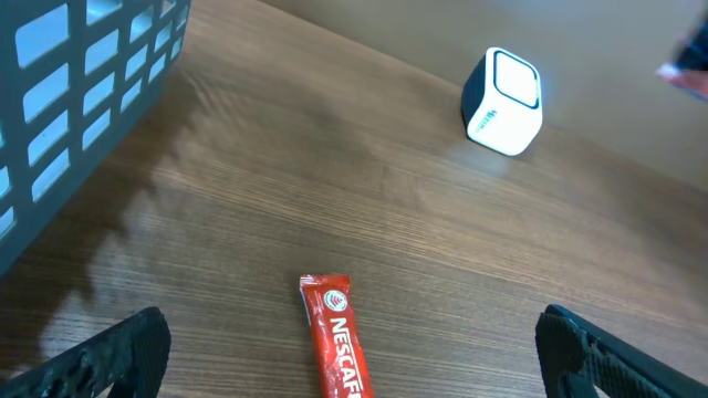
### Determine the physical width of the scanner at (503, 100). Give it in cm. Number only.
12.2

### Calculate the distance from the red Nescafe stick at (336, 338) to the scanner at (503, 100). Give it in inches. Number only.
14.5

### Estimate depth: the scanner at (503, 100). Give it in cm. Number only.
44.1

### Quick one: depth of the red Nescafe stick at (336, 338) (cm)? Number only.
20.2

